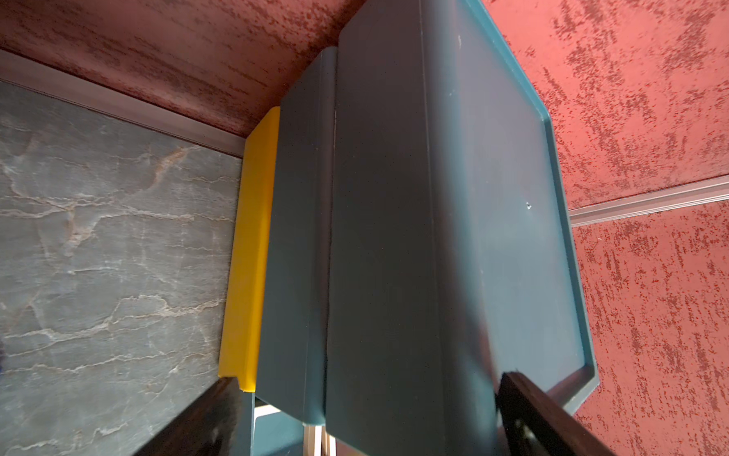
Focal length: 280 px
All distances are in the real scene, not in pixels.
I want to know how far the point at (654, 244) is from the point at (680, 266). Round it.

approx. 5 centimeters

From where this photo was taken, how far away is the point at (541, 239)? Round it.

approx. 16 centimeters

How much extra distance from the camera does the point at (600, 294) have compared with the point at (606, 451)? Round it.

approx. 52 centimeters

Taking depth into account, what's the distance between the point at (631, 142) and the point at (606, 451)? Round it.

approx. 43 centimeters

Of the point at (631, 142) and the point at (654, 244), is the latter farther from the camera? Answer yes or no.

yes

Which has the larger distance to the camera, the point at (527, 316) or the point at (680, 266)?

the point at (680, 266)

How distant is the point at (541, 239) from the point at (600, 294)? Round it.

approx. 59 centimeters

